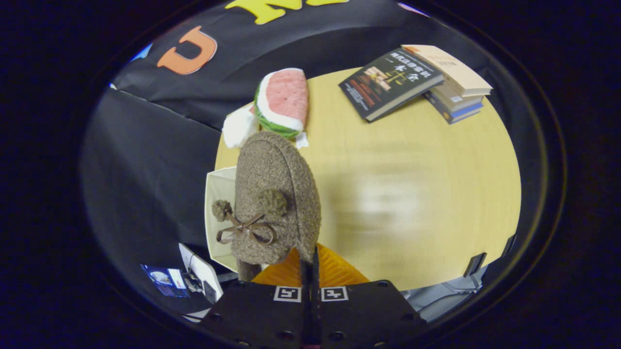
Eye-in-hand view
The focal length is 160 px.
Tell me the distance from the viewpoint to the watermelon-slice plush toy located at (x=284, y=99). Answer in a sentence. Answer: The estimated depth of the watermelon-slice plush toy located at (x=284, y=99) from the camera is 36.5 cm.
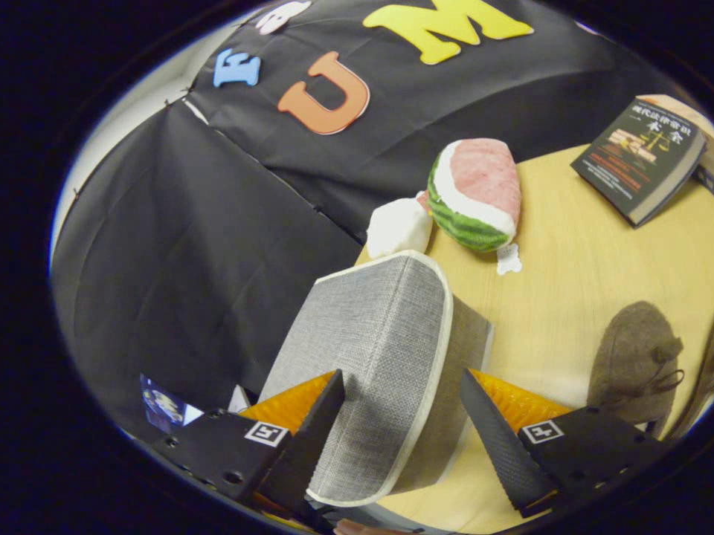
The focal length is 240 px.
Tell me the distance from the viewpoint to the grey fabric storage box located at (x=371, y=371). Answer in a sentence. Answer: The estimated depth of the grey fabric storage box located at (x=371, y=371) from the camera is 13.8 cm.
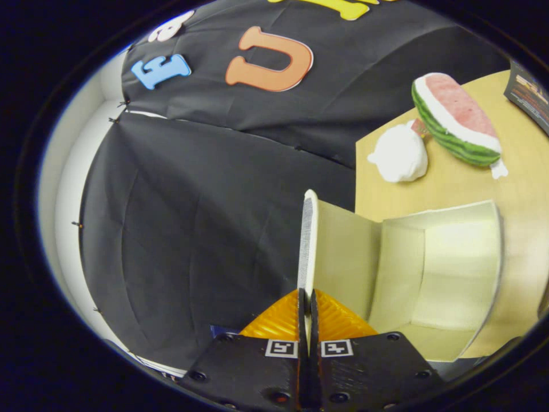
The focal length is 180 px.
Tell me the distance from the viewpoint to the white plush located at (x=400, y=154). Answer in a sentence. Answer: The estimated depth of the white plush located at (x=400, y=154) from the camera is 33.9 cm.
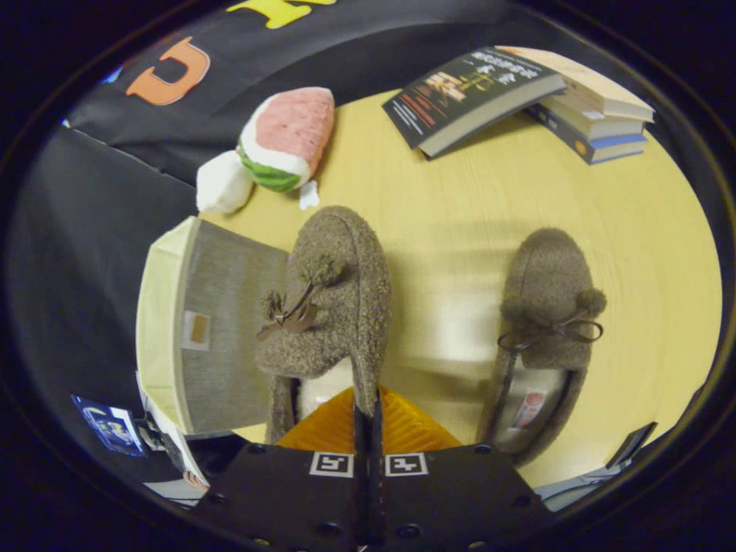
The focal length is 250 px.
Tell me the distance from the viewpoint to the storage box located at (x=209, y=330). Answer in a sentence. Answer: The estimated depth of the storage box located at (x=209, y=330) from the camera is 20.6 cm.
